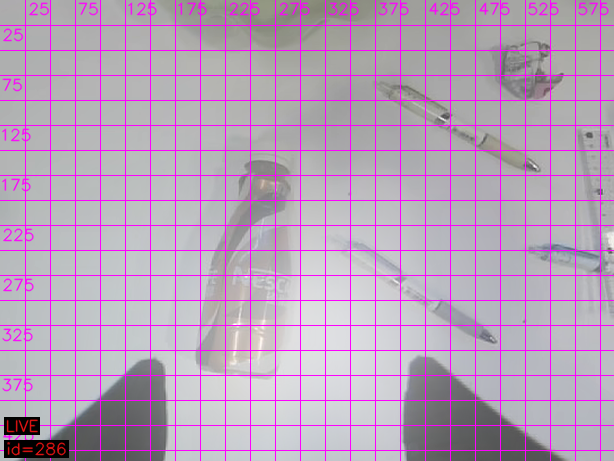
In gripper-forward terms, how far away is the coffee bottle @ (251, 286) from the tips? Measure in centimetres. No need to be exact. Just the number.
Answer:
22
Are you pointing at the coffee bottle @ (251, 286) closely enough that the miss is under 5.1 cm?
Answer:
no
